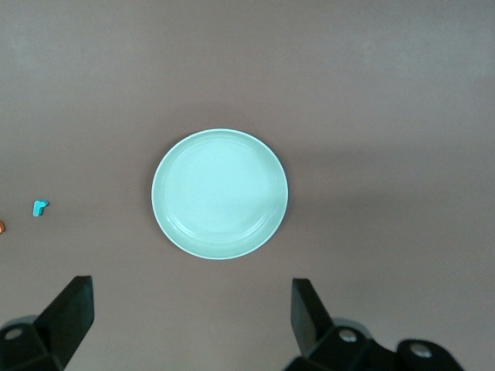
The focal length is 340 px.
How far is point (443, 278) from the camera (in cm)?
55.5
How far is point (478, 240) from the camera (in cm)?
54.6
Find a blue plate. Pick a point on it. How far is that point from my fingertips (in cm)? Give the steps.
Where the fingertips would meet: pixel (195, 285), depth ≈ 16.4 cm
Blue plate: pixel (220, 185), depth ≈ 50.5 cm
Forward = object depth - fingertip depth = 50.5 - 16.4 = 34.1 cm
Right of the fingertips ≈ 1.5 cm
Down from the fingertips ≈ -2.6 cm
Total distance = sqrt(forward^2 + right^2 + down^2) = sqrt(34.1^2 + 1.5^2 + (-2.6)^2) = 34.2 cm
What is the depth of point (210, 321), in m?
0.556
